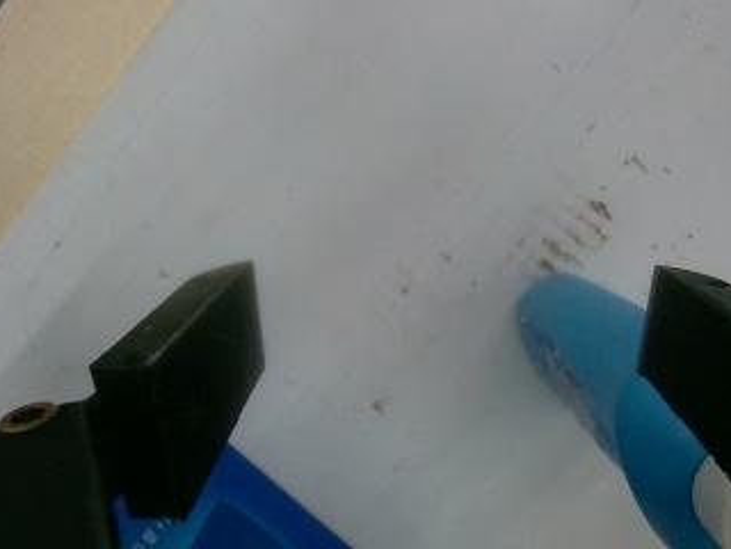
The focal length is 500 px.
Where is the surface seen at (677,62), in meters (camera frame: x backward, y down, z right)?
(-0.267, -0.120, 0.177)

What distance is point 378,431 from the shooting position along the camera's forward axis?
314 mm

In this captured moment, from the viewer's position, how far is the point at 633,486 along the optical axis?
0.141 meters

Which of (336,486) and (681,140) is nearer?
(681,140)

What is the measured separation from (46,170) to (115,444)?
1.062 ft

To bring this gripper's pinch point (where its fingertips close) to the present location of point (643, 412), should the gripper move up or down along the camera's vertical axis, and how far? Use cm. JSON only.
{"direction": "down", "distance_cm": 3.2}

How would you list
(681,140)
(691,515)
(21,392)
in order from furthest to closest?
(21,392) → (681,140) → (691,515)

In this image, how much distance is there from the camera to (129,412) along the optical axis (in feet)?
0.234

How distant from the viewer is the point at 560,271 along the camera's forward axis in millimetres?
288

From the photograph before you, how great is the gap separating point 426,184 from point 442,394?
12.9cm

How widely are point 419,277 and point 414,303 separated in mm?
16

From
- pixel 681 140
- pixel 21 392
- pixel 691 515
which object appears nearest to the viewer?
pixel 691 515

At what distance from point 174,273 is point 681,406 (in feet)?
0.946

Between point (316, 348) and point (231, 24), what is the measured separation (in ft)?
0.647

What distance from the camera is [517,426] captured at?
0.304 meters

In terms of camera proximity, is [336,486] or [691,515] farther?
[336,486]

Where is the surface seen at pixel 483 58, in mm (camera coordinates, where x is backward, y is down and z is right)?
(-278, -123, 67)

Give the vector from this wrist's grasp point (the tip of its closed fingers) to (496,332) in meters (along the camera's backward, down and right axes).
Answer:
(-0.185, 0.028, 0.062)

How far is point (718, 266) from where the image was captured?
278 millimetres

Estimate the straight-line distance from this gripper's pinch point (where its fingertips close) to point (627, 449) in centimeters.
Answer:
8.0

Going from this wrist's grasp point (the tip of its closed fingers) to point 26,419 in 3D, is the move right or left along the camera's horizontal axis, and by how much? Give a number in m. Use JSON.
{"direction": "left", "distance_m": 0.064}

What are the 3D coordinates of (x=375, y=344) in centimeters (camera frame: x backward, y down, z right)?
(-30.7, 4.3, 0.7)

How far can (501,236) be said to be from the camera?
0.951 feet

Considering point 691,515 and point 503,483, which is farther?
point 503,483

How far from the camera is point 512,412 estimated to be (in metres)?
0.303

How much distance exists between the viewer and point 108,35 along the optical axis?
0.311 m

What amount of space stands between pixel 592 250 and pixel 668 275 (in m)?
0.209
